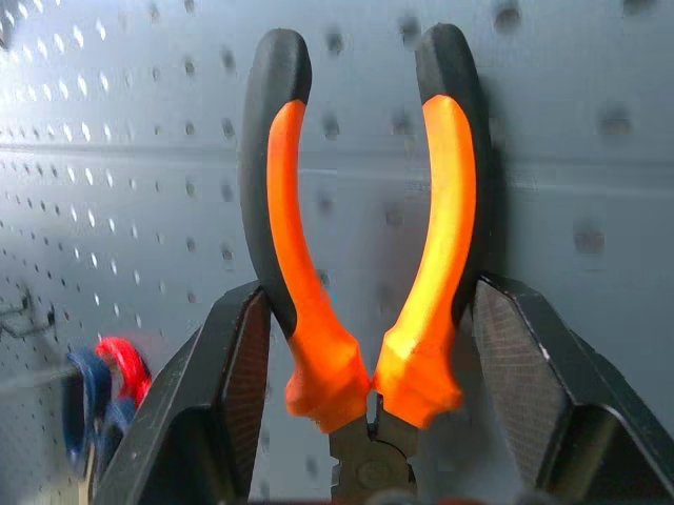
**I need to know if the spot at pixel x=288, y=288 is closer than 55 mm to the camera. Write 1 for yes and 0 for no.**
0

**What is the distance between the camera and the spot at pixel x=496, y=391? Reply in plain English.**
Roughly 85 mm.

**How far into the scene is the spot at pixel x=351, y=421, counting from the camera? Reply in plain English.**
That's 93 mm.

